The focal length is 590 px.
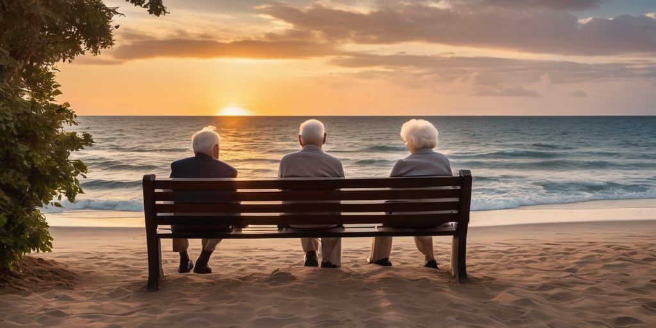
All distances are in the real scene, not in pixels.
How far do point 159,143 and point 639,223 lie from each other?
3786cm

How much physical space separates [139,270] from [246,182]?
7.66ft

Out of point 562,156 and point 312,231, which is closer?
point 312,231

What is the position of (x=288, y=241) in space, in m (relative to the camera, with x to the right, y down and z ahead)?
(-0.61, 1.20, 9.13)

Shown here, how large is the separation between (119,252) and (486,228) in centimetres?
643

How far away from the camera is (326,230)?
201 inches

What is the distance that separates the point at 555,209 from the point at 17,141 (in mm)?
12218

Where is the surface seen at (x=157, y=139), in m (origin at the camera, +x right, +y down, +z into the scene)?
(-13.95, -1.97, 48.00)

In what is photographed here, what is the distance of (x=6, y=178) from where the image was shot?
4715mm

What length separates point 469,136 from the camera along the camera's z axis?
185 ft

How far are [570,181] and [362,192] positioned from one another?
1990 centimetres

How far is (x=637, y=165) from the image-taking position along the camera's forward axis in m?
31.0

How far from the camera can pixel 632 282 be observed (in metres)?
5.33

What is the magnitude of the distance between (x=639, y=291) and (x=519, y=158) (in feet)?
99.0

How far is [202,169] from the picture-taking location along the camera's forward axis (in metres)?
5.44

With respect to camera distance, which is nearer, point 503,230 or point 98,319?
point 98,319

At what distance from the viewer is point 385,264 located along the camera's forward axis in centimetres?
589

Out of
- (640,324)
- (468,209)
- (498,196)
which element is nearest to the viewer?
(640,324)

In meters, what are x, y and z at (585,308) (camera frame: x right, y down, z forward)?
(2.03, 1.14, 4.60)

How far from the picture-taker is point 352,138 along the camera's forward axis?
165 ft

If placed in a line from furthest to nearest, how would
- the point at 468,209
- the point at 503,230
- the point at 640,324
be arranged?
1. the point at 503,230
2. the point at 468,209
3. the point at 640,324

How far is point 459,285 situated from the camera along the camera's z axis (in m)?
5.12

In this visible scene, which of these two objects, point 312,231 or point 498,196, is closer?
point 312,231
